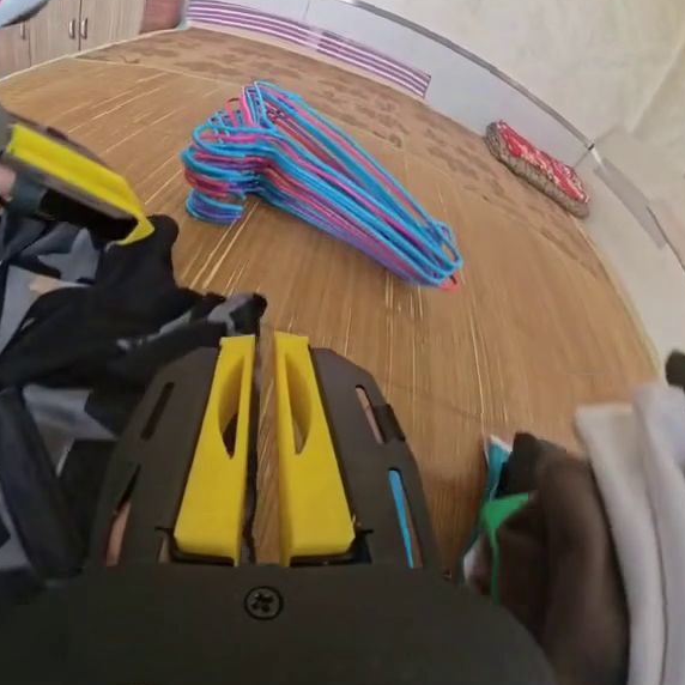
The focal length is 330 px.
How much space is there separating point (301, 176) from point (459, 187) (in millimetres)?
677

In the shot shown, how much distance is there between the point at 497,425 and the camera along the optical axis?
412 mm

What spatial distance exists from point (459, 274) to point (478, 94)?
1631 mm

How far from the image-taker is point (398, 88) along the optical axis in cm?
149.6

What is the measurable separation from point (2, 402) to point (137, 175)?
360mm

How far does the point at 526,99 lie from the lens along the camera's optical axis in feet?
4.866

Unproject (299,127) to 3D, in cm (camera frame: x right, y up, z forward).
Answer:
(-5.5, 35.8, 49.3)

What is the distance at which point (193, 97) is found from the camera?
60.5cm

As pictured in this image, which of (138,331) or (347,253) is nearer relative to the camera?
(138,331)

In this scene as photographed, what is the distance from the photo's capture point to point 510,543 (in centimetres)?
15.4

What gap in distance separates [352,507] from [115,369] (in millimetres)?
232

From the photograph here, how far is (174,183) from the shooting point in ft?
1.285

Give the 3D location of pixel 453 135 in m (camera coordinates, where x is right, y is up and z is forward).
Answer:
(0.534, 0.901, 1.325)

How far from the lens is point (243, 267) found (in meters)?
0.358

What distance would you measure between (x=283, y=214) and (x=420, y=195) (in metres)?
0.400

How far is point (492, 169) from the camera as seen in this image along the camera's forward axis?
125.1 cm

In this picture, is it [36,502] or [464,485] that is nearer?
[36,502]

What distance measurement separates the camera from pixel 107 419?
19.6 centimetres

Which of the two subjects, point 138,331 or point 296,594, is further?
point 138,331

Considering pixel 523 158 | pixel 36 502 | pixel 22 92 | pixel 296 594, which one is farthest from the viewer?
pixel 523 158

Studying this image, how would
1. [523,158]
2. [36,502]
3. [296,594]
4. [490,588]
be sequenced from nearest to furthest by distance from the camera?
1. [296,594]
2. [36,502]
3. [490,588]
4. [523,158]

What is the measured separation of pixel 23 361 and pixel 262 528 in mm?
228

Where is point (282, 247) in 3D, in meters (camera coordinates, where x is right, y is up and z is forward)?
(-0.073, 0.120, 0.406)
